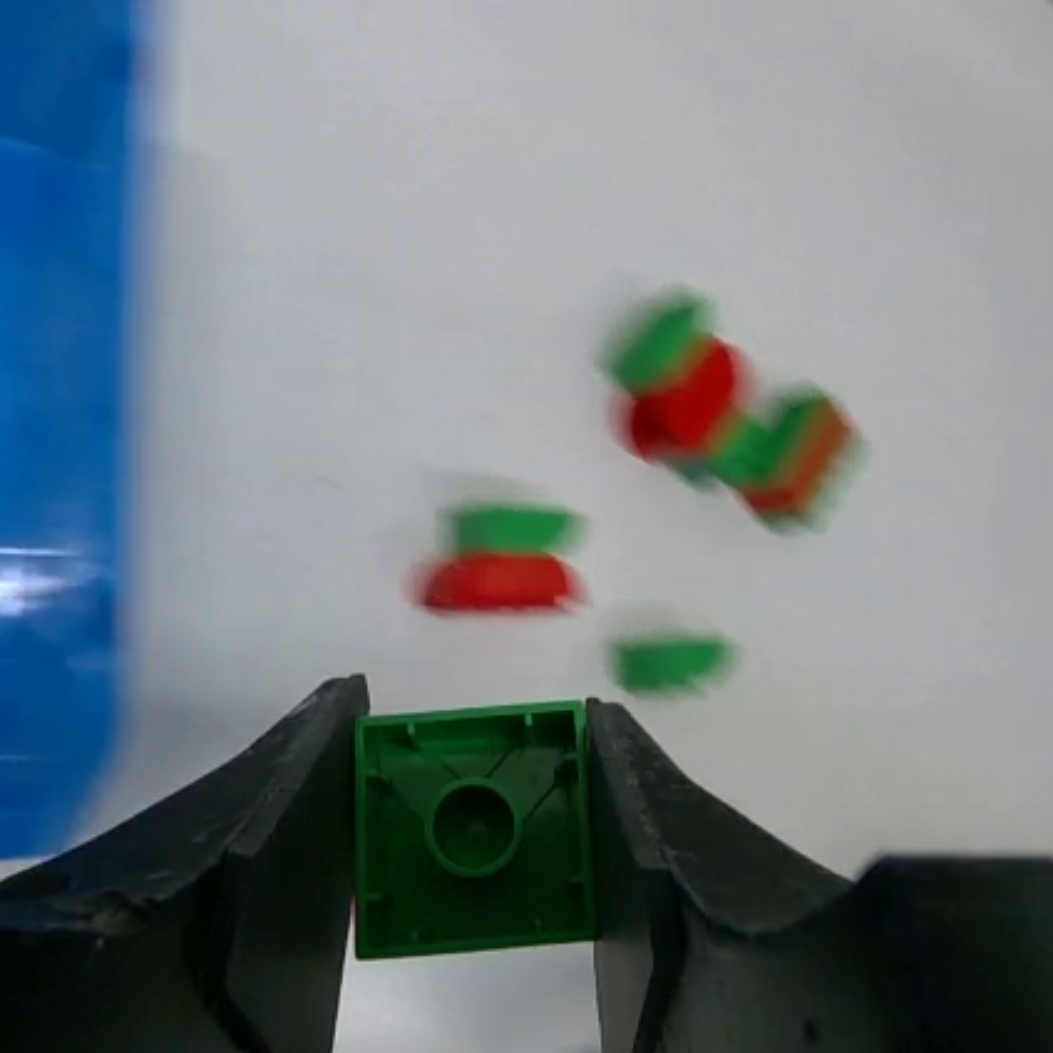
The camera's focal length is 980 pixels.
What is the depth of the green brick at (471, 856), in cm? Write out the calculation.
Actual span ≈ 3.1 cm
Endpoints: (464, 712), (476, 950)
Span in pixels = √((476 − 464)² + (950 − 712)²) = 238 px
Distance = focal length × actual span / span in pixels = 980 × 3.1 / 238 = 12.8 cm
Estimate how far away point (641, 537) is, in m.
0.47
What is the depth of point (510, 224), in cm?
43.3
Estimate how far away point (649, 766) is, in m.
0.11
